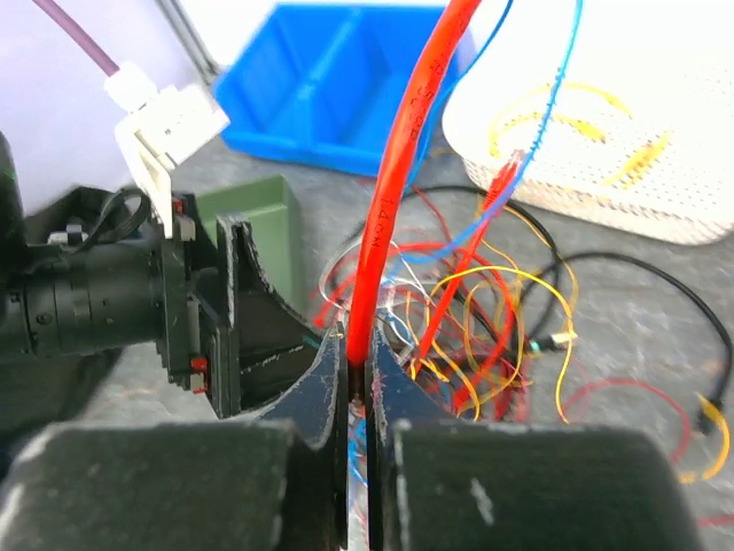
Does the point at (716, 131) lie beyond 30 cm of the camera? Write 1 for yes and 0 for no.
1
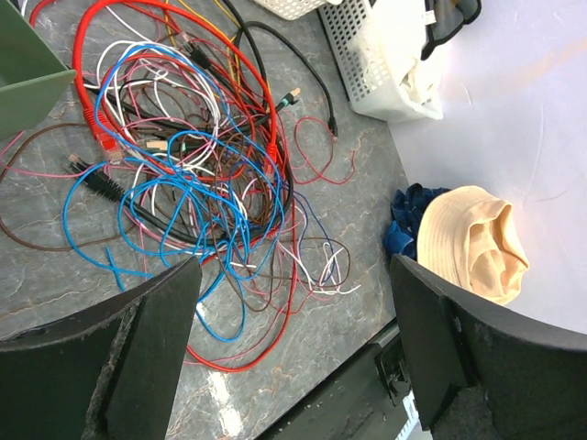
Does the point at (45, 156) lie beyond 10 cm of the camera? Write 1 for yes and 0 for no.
1
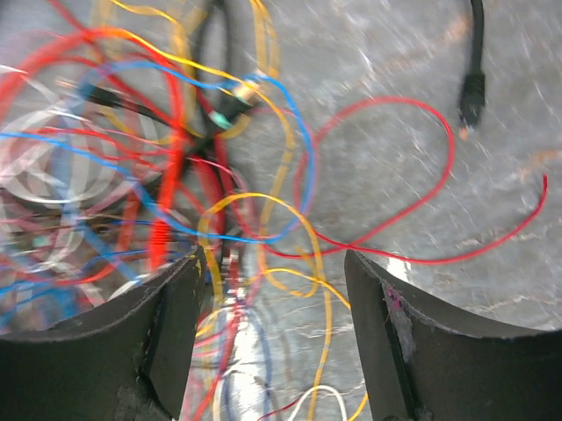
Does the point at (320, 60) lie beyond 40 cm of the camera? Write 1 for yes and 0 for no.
0
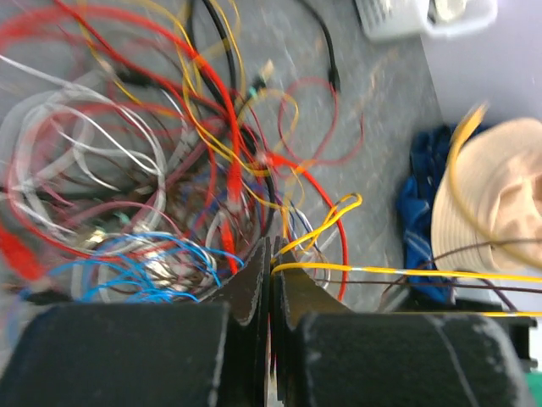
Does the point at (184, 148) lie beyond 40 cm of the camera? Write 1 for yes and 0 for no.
0
